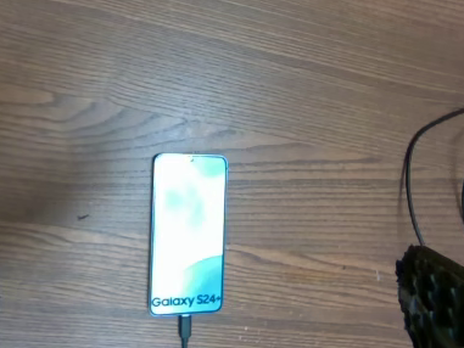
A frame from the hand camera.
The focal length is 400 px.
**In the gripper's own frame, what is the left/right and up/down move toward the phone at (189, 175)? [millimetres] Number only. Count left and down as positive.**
[-6, 142]

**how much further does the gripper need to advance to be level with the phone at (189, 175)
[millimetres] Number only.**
261

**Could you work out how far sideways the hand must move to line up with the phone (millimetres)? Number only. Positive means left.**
-6

